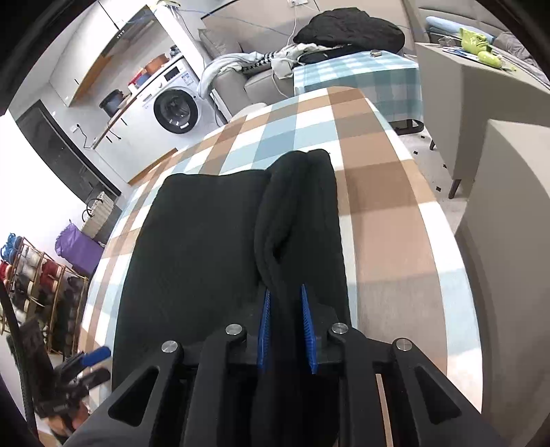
From where the picture was taken, the surface at (144, 163) is about 2098 mm away.
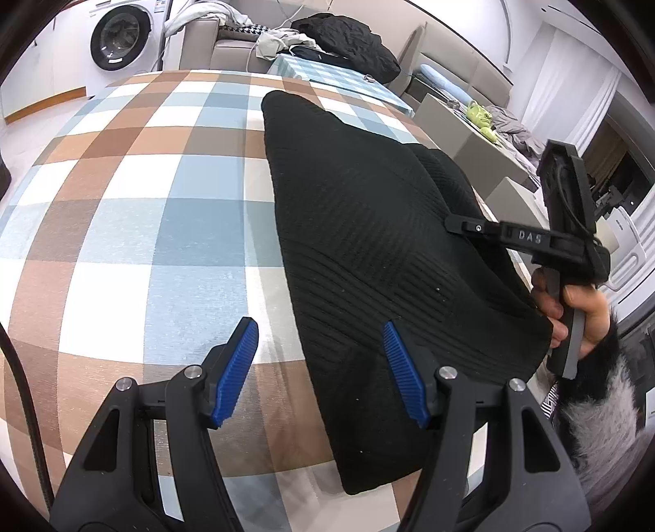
From where the picture was taken, the surface at (168, 68) is about 1209 mm away.
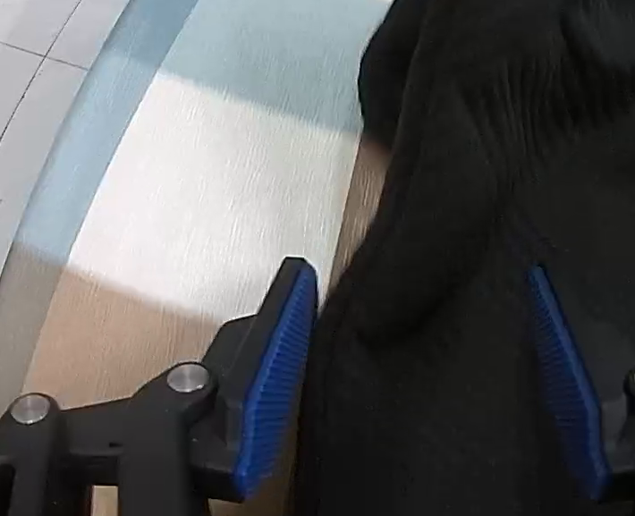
From where the picture was taken, the surface at (519, 139) is about 175 mm away.
